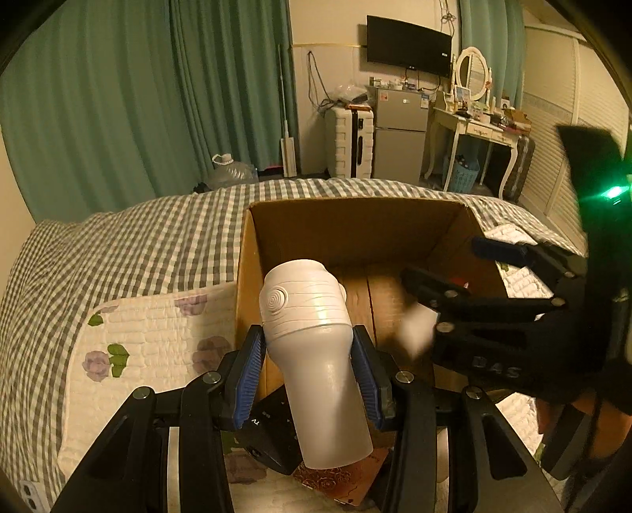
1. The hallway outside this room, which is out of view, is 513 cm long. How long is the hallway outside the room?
513 cm
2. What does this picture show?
A black gripper holds a white bottle-like container over an open cardboard box on a bed, with a second gripper at the right and a bedroom behind.
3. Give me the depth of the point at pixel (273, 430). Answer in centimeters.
12.2 cm
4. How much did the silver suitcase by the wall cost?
Can't tell from the photo
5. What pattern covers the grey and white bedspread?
Checkered
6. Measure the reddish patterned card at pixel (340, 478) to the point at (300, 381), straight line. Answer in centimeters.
15.6 cm
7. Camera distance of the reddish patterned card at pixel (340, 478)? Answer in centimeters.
16.0 cm
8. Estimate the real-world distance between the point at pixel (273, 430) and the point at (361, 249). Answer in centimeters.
20.2 cm
